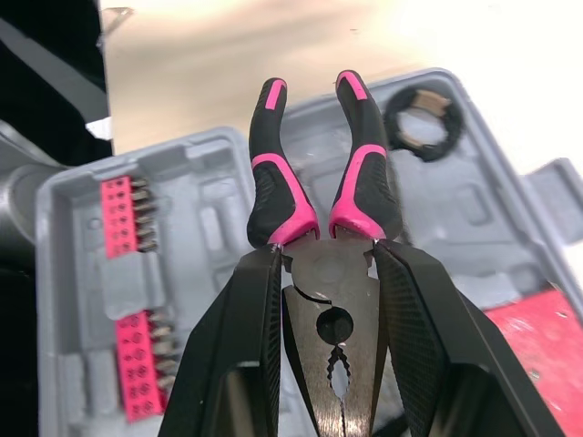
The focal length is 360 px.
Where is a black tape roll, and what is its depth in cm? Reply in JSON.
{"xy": [440, 106], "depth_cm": 20.9}
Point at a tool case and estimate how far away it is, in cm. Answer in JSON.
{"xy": [498, 227], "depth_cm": 18.4}
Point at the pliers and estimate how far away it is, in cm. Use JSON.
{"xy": [331, 304], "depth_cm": 8.8}
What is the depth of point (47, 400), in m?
0.155
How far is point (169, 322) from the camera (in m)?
0.177
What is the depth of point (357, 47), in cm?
25.1
